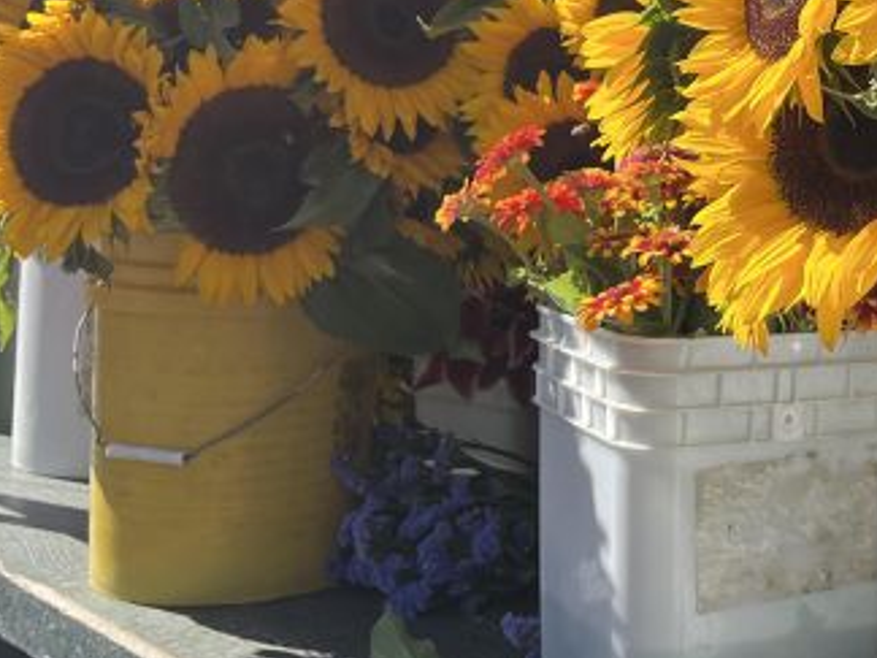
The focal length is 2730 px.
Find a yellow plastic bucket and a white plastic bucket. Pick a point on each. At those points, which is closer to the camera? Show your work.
Yellow plastic bucket: pixel (209, 442), depth ≈ 243.8 cm
White plastic bucket: pixel (707, 548), depth ≈ 190.5 cm
Comparison: 190.5 < 243.8
Closer to the camera: white plastic bucket
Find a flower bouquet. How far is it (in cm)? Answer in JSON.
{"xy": [188, 115], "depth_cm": 240.2}
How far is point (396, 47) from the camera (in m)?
2.420
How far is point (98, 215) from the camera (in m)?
2.402
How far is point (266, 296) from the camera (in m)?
2.450
